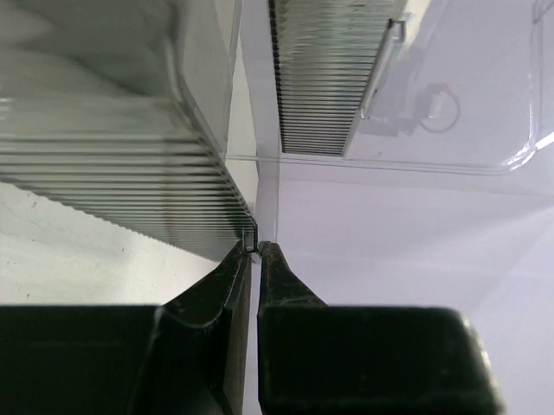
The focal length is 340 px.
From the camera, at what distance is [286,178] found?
1.10 meters

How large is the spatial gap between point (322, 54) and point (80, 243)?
17.1 cm

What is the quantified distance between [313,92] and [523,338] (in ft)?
3.33

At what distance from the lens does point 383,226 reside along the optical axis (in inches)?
40.32

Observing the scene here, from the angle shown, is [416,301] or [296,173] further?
[296,173]

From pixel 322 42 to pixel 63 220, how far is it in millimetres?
163

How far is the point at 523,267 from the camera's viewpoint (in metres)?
0.95

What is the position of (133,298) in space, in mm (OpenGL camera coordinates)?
(-110, -71, -272)

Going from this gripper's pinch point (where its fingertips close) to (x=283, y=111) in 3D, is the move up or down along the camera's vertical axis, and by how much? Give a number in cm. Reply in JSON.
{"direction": "up", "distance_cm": 8.1}

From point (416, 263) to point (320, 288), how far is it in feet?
0.94

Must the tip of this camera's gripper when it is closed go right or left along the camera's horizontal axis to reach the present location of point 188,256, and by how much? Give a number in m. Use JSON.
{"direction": "left", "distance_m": 0.092}

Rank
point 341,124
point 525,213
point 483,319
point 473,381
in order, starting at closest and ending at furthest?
point 473,381 → point 341,124 → point 483,319 → point 525,213

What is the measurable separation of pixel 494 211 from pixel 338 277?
1.691 feet

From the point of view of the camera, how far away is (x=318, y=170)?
1.04m

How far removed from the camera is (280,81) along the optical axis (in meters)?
0.19

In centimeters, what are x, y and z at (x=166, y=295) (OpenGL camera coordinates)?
(-10.5, -8.6, -34.5)

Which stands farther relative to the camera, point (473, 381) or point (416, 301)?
point (416, 301)

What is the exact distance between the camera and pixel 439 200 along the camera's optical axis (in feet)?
3.41

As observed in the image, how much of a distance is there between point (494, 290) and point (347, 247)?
414 millimetres

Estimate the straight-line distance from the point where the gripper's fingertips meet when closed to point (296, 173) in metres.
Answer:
0.94

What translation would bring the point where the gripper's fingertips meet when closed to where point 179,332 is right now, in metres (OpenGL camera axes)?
(-0.006, 0.002, 0.108)

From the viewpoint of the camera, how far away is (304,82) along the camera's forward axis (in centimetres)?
18.8

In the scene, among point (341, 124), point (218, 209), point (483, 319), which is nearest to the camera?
point (218, 209)

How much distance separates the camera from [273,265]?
0.11m

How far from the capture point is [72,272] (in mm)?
194

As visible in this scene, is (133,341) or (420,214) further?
(420,214)

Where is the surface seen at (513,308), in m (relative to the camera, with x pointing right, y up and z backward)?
(0.658, -0.264, -0.908)
